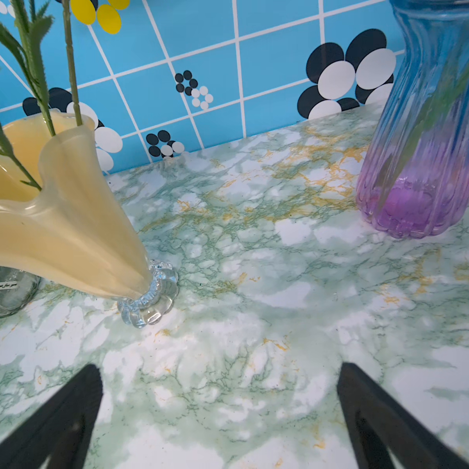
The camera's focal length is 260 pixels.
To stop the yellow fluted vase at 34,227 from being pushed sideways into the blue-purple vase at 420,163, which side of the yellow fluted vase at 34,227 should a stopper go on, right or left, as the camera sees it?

Right.

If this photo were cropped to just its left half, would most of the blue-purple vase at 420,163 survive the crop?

No.

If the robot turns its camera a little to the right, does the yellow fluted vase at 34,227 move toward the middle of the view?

No.

